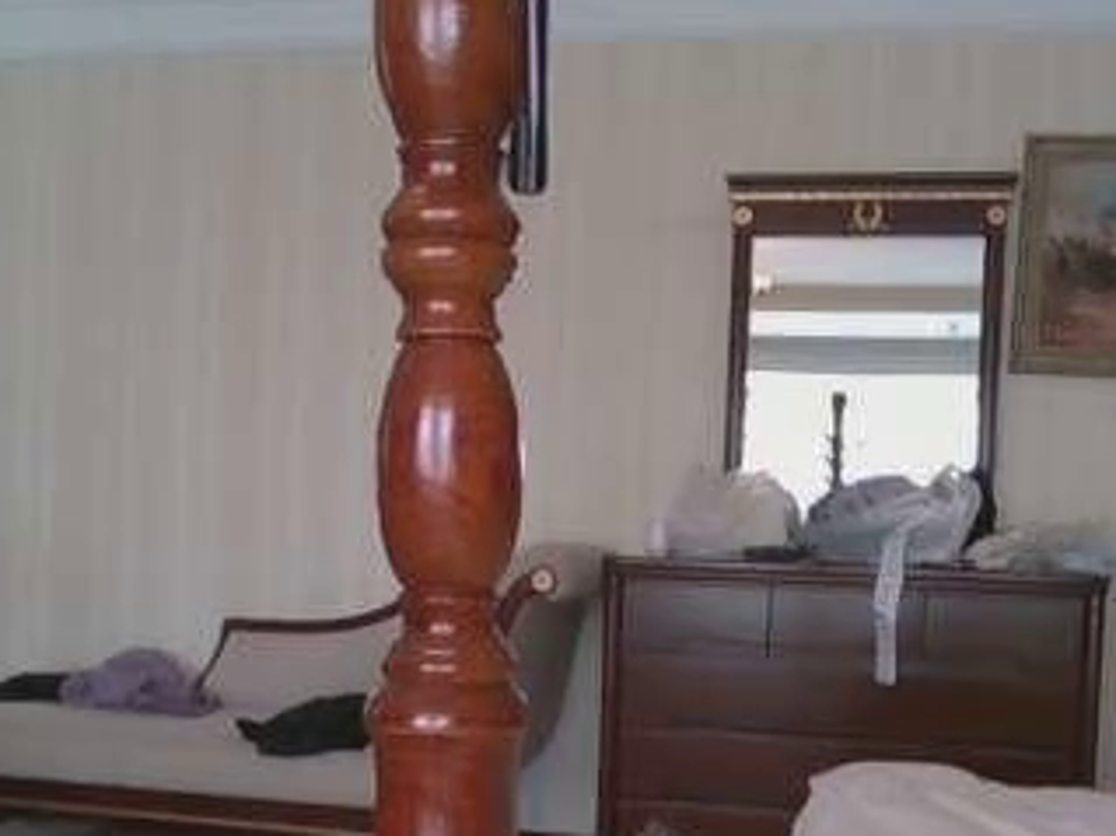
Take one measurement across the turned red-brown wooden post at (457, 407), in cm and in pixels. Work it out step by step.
True size ≈ 6.7 cm
Edge pixels: (383, 407), (512, 407)
Apparent size = 512 - 383 = 129 px
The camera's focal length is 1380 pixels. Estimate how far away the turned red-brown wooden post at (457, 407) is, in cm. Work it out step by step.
Depth = focal length × true size / apparent size = 1380 × 6.7 / 129 = 71.7 cm
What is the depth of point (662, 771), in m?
3.330
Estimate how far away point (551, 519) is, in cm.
385.3
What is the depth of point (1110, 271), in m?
3.549
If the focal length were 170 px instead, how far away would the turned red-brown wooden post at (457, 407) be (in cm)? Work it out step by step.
Depth = focal length × true size / apparent size = 170 × 6.7 / 129 = 8.8 cm
